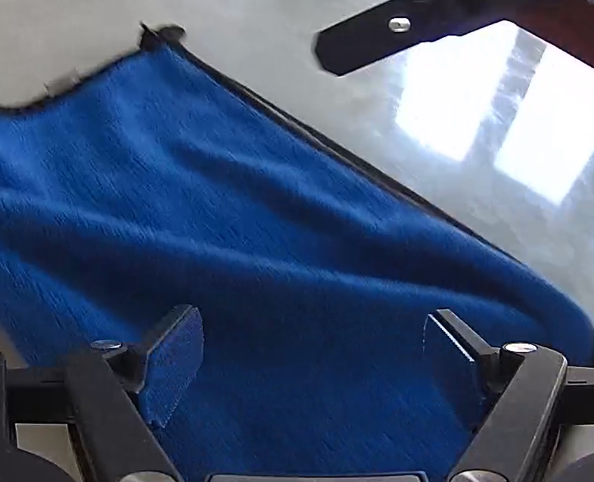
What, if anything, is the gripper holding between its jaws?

The gripper's jaws are open and do not appear to be gripping anything.

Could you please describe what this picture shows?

The picture shows the open black jaws of a gripper above a rumpled blue cloth with dark edging, which lies on a glossy pale surface with bright reflections, while part of another dark object is visible at the upper right.

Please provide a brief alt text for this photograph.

Open gripper above a blue cloth

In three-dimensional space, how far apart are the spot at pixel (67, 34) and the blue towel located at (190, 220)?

about 166 millimetres

